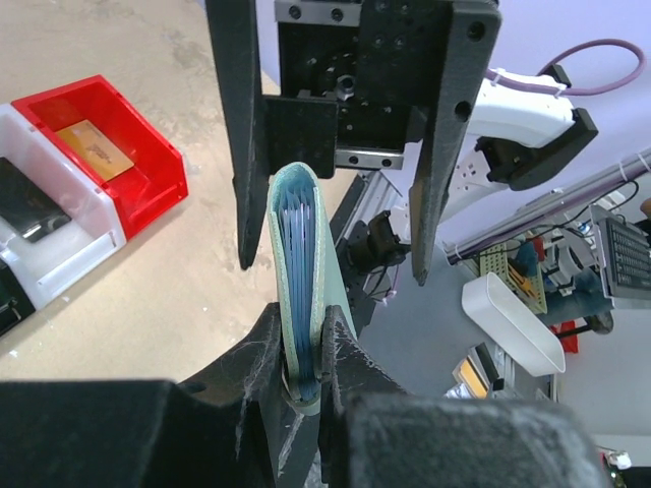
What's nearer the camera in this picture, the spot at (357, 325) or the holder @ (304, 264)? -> The holder @ (304, 264), it seems.
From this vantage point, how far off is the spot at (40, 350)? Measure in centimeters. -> Its depth is about 40.8 cm.
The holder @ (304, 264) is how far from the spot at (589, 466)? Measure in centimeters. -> 10.4 cm
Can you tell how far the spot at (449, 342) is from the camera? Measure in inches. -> Depth: 34.5 in.
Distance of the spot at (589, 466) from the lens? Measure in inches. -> Depth: 1.2 in.
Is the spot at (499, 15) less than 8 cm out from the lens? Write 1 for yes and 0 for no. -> 0
